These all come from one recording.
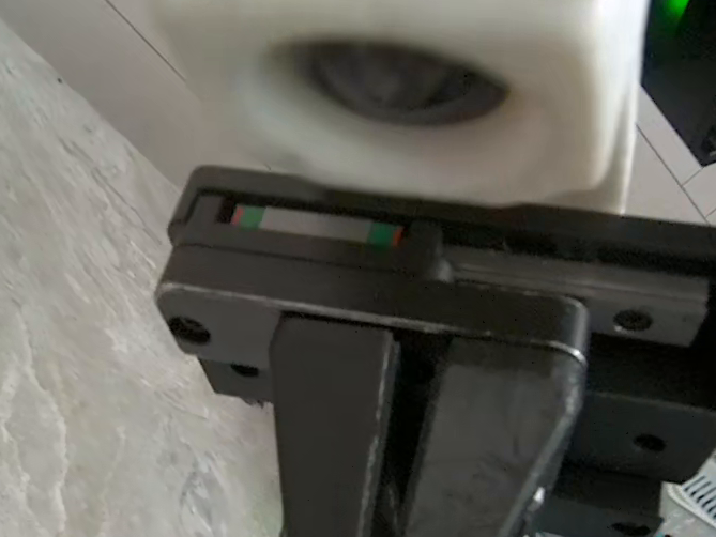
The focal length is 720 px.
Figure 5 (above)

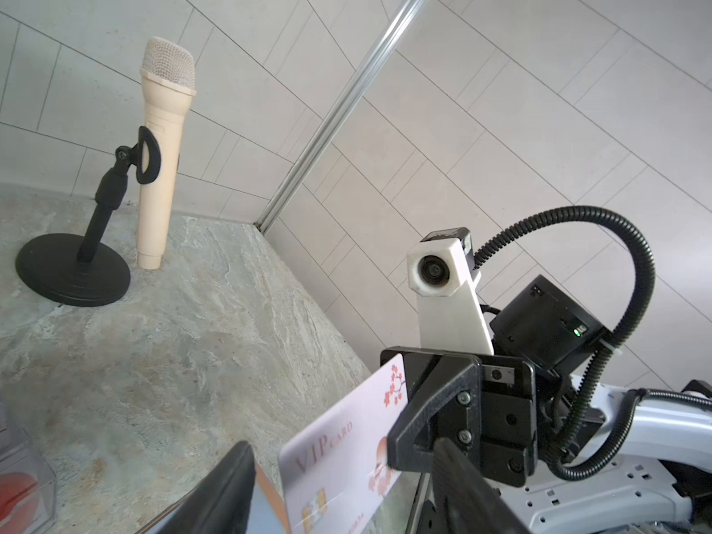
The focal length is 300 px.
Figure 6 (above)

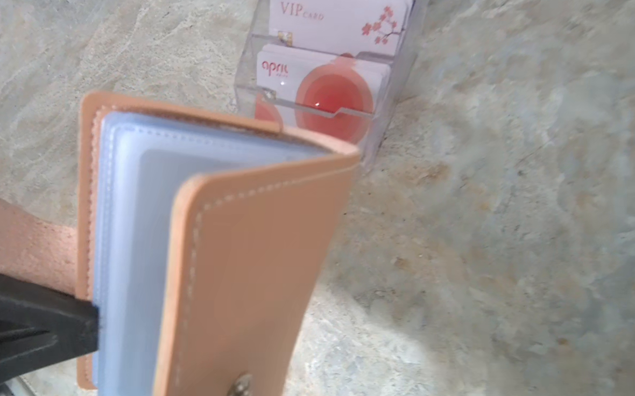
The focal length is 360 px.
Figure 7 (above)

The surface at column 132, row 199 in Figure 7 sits 0.090m from the camera.
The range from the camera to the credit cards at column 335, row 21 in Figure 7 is 0.260m.
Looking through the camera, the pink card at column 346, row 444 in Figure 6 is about 0.115m away.
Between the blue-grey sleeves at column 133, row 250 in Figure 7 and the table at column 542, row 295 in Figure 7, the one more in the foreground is the blue-grey sleeves.
